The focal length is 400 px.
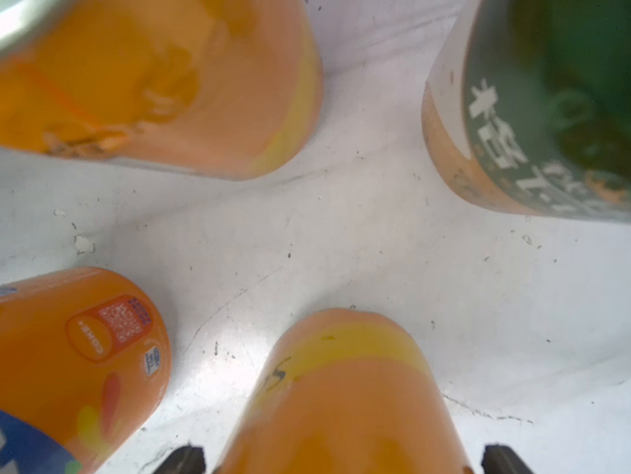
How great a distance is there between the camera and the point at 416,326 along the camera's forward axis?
156 millimetres

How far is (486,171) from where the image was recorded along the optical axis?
3.53 inches

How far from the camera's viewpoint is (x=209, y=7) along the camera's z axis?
5.8 cm

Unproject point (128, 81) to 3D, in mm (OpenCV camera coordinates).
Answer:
(-25, -20, 57)

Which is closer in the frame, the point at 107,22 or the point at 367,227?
the point at 107,22

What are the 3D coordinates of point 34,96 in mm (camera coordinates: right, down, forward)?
(-36, -17, 54)

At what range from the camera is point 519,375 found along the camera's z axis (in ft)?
0.50

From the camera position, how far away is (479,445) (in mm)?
155

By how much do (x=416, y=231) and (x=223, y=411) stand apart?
0.11m

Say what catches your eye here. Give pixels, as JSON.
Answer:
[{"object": "orange can", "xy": [344, 390]}]

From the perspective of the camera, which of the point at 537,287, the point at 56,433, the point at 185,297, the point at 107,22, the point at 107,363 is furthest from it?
the point at 185,297

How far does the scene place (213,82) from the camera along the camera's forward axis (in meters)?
0.07

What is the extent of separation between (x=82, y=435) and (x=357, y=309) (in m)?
0.10

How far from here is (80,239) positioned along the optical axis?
6.81 inches

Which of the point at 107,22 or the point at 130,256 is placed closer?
the point at 107,22

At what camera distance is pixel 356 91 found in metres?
0.15

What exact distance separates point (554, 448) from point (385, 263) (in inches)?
3.81

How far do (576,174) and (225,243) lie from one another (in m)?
0.13
